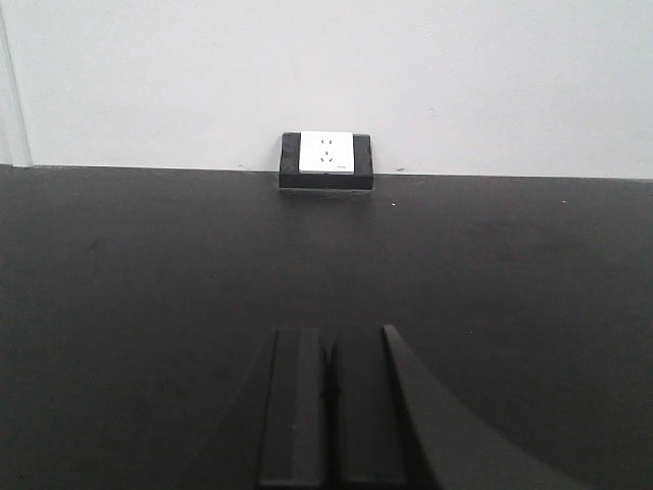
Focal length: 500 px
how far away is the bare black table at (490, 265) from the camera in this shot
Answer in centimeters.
56.1 cm
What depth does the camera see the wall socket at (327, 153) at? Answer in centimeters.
80.1 cm
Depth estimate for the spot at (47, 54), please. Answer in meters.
0.791 m
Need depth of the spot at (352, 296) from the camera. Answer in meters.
0.491 m
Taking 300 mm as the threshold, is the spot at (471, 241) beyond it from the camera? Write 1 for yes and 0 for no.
1
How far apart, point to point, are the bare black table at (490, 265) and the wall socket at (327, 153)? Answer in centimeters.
34.0 cm
